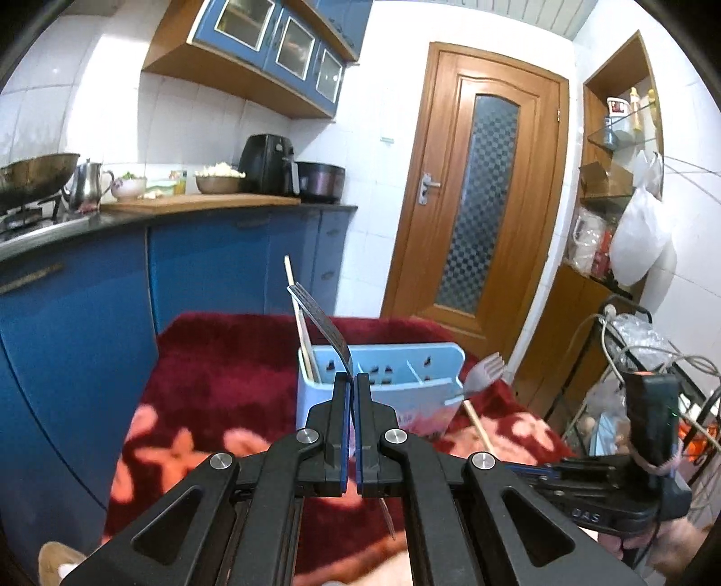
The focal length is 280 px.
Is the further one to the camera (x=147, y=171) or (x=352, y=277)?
(x=352, y=277)

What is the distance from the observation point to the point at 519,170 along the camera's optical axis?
1174mm

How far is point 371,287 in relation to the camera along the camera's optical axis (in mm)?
1680

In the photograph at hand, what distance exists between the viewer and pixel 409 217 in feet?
4.814

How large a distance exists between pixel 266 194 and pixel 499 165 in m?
1.207

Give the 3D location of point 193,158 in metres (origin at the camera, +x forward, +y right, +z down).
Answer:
(0.941, -0.704, -0.656)

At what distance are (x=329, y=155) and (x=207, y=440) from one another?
161.7cm

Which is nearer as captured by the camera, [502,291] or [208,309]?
[208,309]

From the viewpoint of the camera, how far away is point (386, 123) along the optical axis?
4.328ft

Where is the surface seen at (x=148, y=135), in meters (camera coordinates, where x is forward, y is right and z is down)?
(0.673, -0.777, -0.649)

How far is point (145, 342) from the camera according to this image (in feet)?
1.668

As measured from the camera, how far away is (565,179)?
1078mm

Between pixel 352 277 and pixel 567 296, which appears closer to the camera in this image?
pixel 567 296

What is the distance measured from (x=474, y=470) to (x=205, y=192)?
41.91 inches

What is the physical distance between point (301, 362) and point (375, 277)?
1.429 meters

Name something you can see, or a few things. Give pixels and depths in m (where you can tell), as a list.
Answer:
- wok [36, 173]
- light blue caddy [406, 406]: 0.258 m
- wooden door [478, 202]: 1.327 m
- red blanket [216, 374]: 0.350 m
- black air fryer [268, 164]: 1.018 m
- tined utensil [485, 369]: 0.276 m

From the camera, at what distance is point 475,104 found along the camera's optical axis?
1.123m

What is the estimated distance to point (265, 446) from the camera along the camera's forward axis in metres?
0.281
